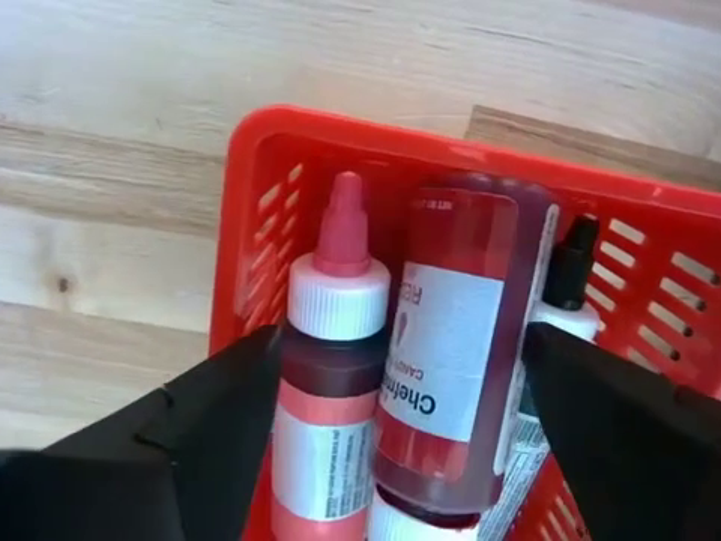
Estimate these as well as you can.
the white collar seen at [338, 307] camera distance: 111 mm
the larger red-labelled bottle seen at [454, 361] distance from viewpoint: 106 mm
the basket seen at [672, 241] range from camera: 120 mm
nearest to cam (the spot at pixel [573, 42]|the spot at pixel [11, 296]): the spot at pixel [573, 42]
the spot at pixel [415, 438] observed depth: 113 mm
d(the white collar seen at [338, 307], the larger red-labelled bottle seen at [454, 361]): 28 mm
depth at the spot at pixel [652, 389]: 72 mm
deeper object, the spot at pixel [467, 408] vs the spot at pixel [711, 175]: the spot at pixel [711, 175]
